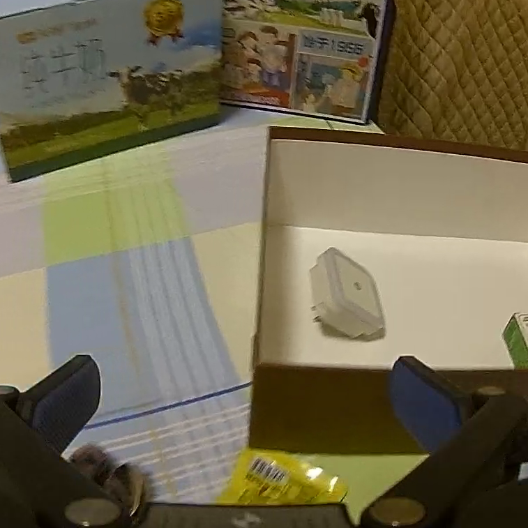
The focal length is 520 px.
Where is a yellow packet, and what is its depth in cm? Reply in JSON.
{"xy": [280, 480], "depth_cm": 33.9}
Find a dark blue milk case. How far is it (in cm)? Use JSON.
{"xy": [301, 10], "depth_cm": 58.6}
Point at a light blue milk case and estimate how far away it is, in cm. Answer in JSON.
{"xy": [102, 65], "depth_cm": 52.6}
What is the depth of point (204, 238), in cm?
51.5
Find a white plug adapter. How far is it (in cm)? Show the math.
Location: (347, 293)
Edges: (334, 248), (354, 340)
Apparent size = sqrt((354 - 334)^2 + (340 - 248)^2) = 94 px
Actual size ≈ 7.9 cm
Depth = focal length * actual size / apparent size = 520 * 7.9 / 94 = 43.7 cm
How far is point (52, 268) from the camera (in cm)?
47.4
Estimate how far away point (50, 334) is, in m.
0.422
